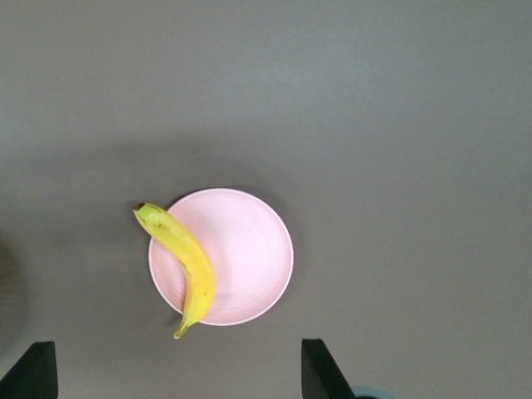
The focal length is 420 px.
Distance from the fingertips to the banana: fourteen inches.
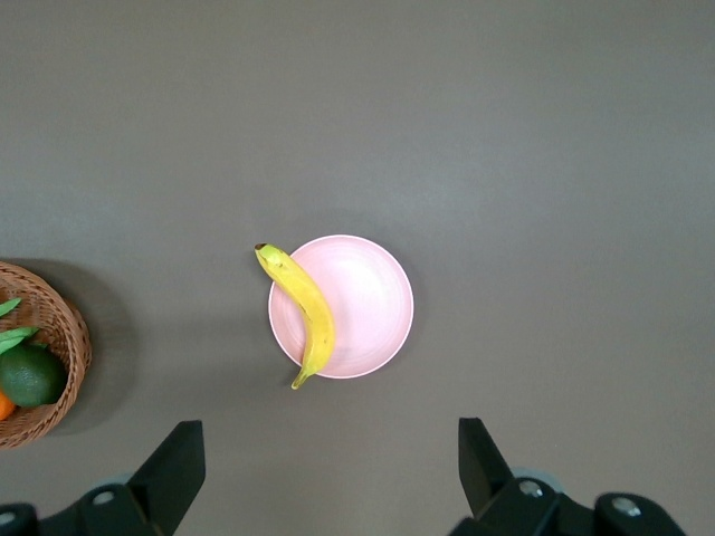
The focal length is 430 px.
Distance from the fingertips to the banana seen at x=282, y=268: sixteen inches.
